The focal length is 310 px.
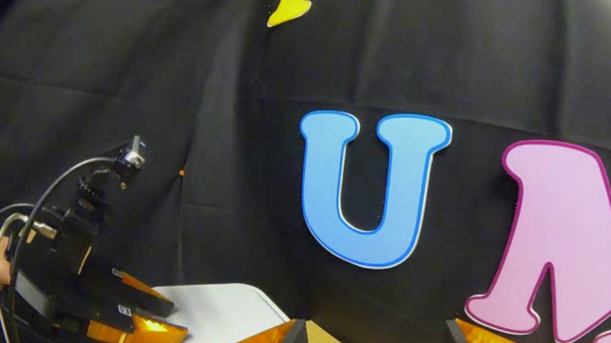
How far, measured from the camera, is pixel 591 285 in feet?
0.686

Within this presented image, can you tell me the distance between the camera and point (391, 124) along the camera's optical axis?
477mm

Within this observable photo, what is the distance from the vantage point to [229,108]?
900 mm

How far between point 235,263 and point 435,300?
0.665 m

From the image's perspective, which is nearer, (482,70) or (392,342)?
(482,70)

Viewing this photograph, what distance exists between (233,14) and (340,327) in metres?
1.189

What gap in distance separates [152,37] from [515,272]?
1178mm

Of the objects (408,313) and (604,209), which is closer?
(604,209)

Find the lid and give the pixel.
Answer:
(226, 316)

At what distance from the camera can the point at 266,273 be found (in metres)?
0.885

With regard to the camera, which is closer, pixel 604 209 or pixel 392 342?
pixel 604 209

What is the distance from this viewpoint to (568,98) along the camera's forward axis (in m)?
0.254

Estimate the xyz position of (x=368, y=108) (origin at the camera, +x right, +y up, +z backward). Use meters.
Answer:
(0.111, 0.131, -0.521)

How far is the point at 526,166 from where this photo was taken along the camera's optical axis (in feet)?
0.983

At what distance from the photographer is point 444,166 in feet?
1.327

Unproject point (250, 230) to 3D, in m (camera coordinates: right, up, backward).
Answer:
(-0.174, -0.200, -0.890)

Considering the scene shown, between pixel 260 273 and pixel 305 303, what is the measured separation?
0.184 metres

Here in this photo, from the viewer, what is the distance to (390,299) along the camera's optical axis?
0.505 m
